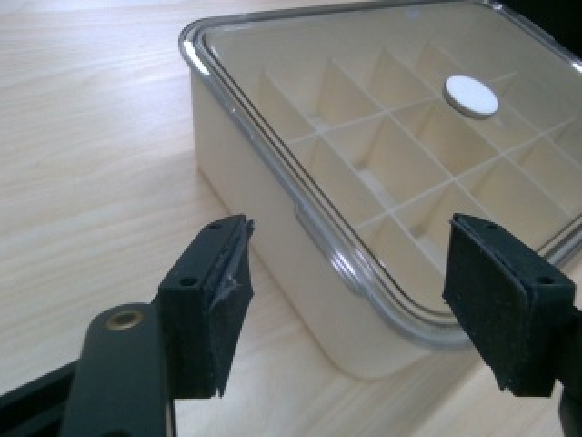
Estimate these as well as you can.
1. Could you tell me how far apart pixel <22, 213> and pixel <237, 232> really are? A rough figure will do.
18 centimeters
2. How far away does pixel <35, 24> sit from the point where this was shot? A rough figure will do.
31 centimeters
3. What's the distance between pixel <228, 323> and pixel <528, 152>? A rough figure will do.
29 centimeters
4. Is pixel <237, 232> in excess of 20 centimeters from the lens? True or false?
False
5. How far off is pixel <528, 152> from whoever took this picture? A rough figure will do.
29 centimeters
